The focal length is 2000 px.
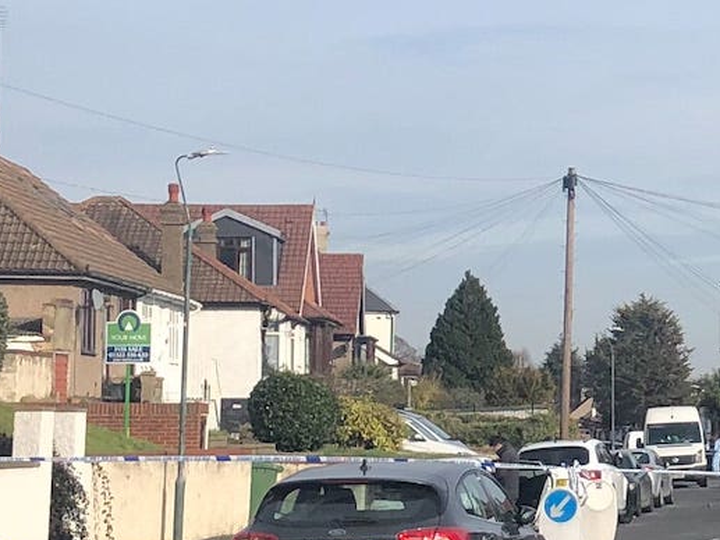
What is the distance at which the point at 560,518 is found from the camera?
18.3m

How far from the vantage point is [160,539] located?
28807 millimetres

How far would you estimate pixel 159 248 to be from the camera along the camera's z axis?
62.0 metres

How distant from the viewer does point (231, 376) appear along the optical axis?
6076 cm

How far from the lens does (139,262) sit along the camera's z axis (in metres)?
55.6

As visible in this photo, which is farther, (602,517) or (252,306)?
(252,306)

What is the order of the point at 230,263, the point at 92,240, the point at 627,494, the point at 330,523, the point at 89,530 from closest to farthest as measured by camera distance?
the point at 330,523
the point at 89,530
the point at 627,494
the point at 92,240
the point at 230,263

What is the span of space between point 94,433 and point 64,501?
8749 millimetres

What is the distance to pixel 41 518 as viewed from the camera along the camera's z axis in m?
24.2

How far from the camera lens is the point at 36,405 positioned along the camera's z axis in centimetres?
3448

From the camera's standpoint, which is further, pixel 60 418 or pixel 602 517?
pixel 60 418

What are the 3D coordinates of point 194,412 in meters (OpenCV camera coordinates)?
(-3.08, 2.66, 37.46)

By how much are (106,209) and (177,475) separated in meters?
36.9

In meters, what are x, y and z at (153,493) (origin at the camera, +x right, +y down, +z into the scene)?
(-2.91, 3.16, 28.42)

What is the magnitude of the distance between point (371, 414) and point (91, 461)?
19237 mm

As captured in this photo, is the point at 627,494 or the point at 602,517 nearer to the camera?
the point at 602,517

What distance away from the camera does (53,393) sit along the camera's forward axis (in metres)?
38.9

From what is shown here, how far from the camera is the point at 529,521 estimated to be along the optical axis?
15.6 m

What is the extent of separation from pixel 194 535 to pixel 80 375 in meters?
15.2

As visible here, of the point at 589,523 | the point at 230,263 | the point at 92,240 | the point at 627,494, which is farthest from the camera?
the point at 230,263

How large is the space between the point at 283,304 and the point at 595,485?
4487cm

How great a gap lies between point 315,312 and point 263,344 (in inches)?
323

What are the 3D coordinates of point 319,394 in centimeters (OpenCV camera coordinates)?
(-83, 258, 4146)
